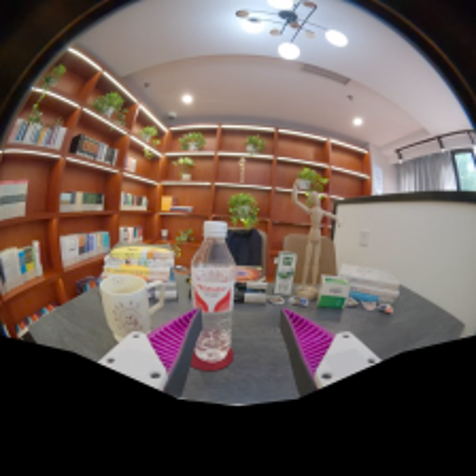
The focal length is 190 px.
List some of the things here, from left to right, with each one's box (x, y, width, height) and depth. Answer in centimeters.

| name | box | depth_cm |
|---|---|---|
| white mug | [100, 274, 64, 68] | 22.8 |
| green potted plant | [140, 125, 17, 17] | 185.7 |
| green potted plant | [172, 157, 24, 24] | 235.1 |
| green potted plant | [174, 230, 22, 27] | 256.4 |
| green potted plant | [178, 132, 28, 19] | 223.7 |
| clear plastic water bottle | [191, 221, 45, 142] | 23.1 |
| red round coaster | [191, 348, 43, 24] | 24.6 |
| green potted plant | [227, 193, 32, 37] | 228.5 |
| chair | [227, 227, 41, 49] | 115.5 |
| green potted plant | [244, 134, 22, 21] | 222.5 |
| green and white box | [274, 251, 24, 44] | 54.3 |
| chair | [283, 234, 55, 51] | 114.9 |
| wooden mannequin figure | [291, 181, 49, 119] | 54.1 |
| green potted plant | [298, 168, 31, 38] | 221.2 |
| green and white box | [317, 274, 34, 34] | 45.7 |

